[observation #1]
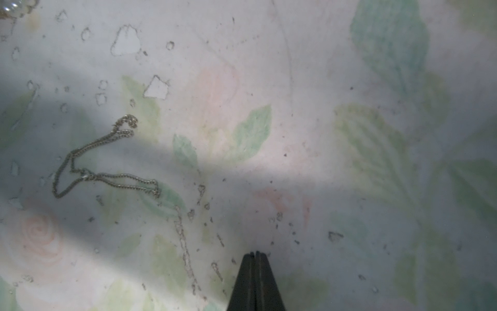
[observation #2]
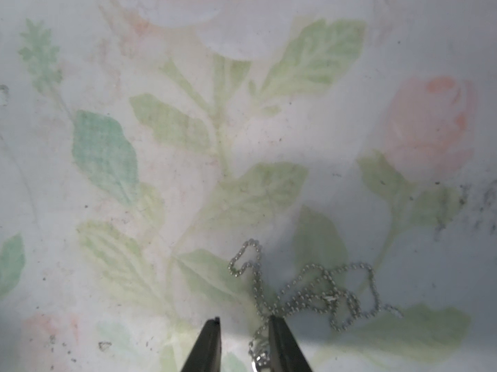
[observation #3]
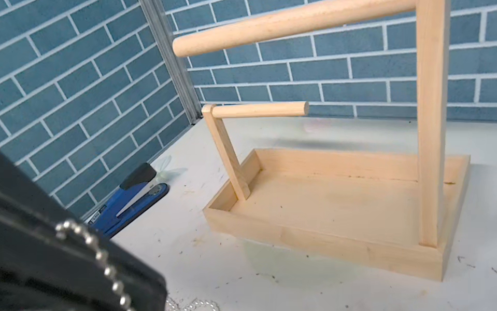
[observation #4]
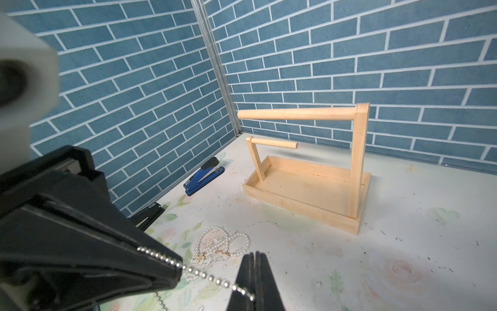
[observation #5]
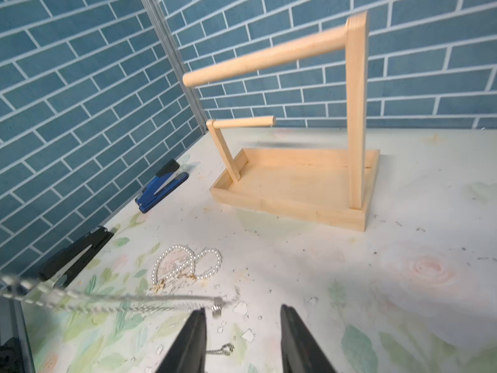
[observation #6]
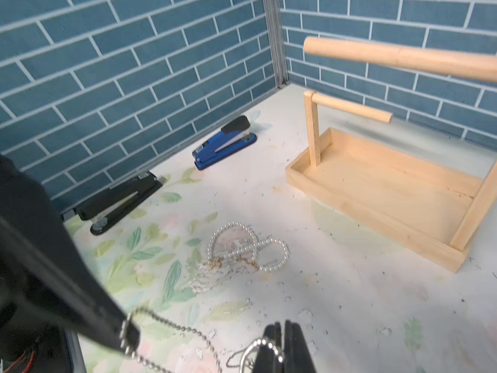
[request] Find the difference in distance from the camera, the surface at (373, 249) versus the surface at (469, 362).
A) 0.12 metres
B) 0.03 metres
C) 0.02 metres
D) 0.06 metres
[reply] A
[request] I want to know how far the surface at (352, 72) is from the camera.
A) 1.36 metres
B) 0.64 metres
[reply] B
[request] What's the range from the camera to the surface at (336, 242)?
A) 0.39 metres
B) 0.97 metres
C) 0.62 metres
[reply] A
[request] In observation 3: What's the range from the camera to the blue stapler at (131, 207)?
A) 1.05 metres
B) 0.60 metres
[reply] B
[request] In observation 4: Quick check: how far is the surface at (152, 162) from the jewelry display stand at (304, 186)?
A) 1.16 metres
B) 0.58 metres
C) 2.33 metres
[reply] B
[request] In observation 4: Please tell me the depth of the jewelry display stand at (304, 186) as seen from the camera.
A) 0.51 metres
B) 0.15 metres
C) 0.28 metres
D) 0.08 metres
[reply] A
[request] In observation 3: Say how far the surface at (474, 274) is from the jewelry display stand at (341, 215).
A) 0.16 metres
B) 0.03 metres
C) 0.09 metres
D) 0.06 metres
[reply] A
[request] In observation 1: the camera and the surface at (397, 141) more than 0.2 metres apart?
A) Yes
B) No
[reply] B
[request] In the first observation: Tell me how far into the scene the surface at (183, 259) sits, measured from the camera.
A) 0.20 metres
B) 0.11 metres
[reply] B
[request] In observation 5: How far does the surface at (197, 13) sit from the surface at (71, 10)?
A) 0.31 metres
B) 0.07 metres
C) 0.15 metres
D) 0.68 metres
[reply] A
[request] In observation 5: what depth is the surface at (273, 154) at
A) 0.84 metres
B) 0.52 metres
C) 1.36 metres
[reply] B
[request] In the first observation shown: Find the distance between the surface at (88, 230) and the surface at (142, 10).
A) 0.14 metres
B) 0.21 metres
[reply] A
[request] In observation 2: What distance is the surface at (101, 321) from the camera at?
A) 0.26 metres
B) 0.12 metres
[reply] B
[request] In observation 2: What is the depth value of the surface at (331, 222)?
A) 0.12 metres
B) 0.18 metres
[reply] A
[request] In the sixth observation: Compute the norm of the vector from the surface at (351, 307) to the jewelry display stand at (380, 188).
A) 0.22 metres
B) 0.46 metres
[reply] A
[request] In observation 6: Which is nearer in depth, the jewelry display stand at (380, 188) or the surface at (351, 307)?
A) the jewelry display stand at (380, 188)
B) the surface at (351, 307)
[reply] B
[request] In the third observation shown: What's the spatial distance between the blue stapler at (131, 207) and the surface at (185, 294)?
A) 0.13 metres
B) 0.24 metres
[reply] B
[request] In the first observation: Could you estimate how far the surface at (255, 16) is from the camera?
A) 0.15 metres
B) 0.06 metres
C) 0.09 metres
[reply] C
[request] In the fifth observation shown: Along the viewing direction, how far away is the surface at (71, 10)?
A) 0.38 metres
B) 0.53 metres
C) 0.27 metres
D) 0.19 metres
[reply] B
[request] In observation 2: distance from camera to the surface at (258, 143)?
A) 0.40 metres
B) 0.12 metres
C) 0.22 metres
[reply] B
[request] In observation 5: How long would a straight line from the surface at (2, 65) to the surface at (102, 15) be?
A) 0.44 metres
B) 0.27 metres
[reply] B
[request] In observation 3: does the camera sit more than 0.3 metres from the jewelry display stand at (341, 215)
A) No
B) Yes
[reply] B
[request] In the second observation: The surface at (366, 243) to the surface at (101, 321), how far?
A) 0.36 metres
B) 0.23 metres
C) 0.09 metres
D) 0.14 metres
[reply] D
